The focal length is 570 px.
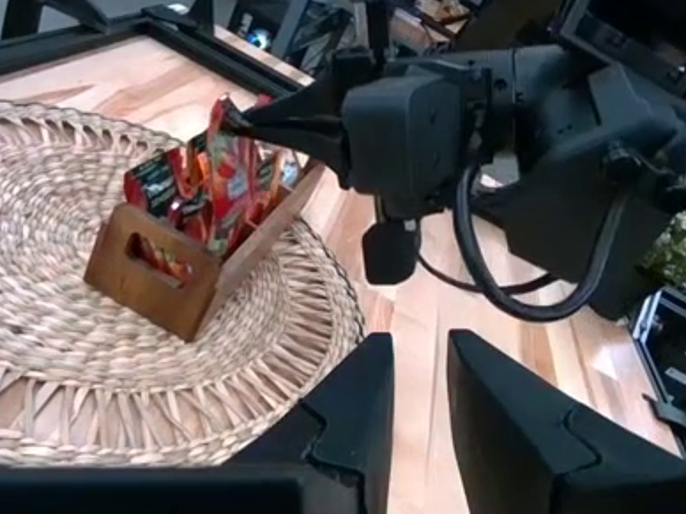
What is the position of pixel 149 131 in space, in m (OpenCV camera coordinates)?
(-0.181, -0.118, 0.547)

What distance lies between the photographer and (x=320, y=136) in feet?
1.03

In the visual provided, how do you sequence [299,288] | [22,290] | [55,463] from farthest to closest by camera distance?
[299,288] > [22,290] > [55,463]

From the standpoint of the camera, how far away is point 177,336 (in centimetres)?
36.7

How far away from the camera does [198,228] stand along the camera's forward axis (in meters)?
0.36

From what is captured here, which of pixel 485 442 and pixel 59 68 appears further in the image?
pixel 59 68

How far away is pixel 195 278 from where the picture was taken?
35.2 cm

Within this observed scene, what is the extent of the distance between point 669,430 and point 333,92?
506 millimetres

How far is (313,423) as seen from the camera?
0.228ft

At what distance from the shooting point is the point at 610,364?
2.043 feet

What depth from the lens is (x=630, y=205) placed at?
0.692 ft

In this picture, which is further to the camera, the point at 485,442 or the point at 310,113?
the point at 310,113

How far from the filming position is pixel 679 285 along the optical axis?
2.146 feet

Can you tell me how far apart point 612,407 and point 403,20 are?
1.69 meters

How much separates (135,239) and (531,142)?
0.23 metres

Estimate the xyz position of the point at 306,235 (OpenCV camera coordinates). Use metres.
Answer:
(-0.033, -0.019, 0.532)

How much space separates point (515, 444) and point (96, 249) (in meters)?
0.33

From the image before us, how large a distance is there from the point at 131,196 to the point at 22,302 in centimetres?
8.6

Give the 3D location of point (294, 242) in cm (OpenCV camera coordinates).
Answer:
(-4.3, -1.3, 51.5)

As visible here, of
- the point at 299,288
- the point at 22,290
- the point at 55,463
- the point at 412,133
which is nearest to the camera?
the point at 412,133

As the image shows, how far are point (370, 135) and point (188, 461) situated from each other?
7.61 inches

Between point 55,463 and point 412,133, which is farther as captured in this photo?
point 55,463

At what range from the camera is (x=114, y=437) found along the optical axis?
29.6 cm
